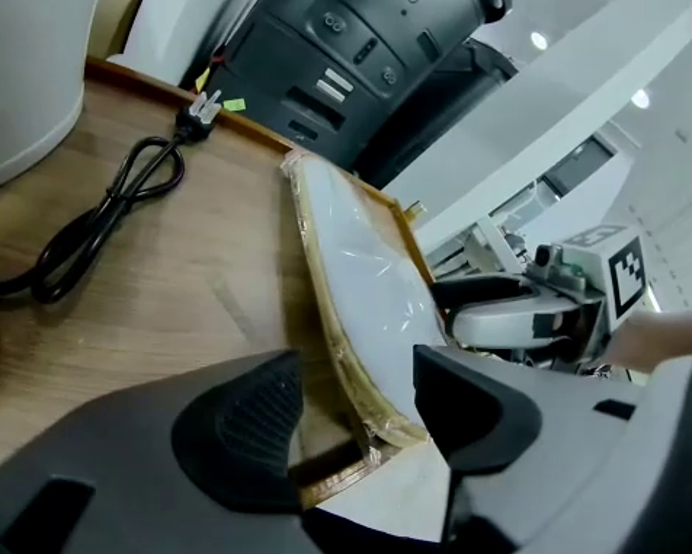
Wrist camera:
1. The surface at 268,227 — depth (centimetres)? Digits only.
16.6
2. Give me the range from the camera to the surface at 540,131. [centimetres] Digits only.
37.7
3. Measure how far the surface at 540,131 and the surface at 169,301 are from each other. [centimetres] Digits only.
77.4
